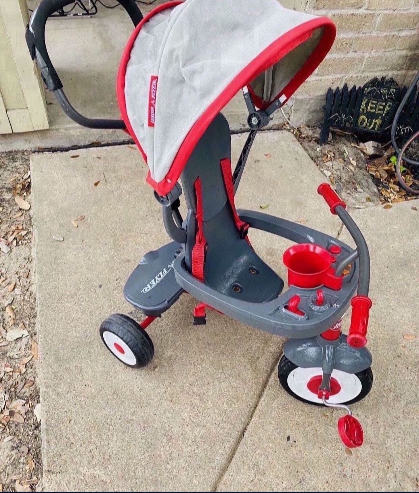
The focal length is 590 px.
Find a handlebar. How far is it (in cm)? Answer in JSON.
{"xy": [364, 269], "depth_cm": 120.3}
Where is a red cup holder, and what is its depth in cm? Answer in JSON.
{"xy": [310, 266], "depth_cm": 139.5}
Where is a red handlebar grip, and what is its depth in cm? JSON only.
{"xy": [359, 321], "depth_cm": 112.2}
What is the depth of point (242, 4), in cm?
118.9
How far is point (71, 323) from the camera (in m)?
1.694
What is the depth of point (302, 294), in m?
1.352
